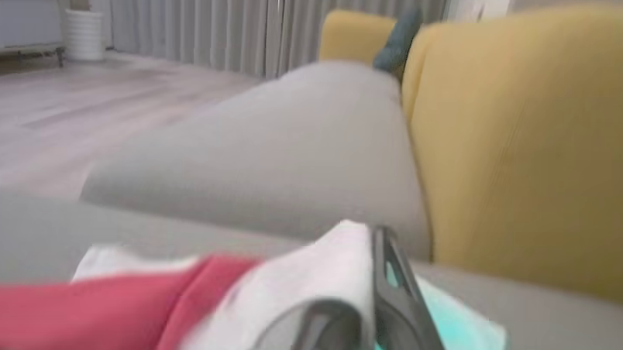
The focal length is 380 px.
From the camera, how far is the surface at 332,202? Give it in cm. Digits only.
59.5

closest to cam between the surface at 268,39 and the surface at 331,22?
surface at 331,22

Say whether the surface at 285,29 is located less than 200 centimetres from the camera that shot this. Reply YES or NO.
NO

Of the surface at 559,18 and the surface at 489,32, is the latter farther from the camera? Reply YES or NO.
YES

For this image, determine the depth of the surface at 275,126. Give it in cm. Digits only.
86.8

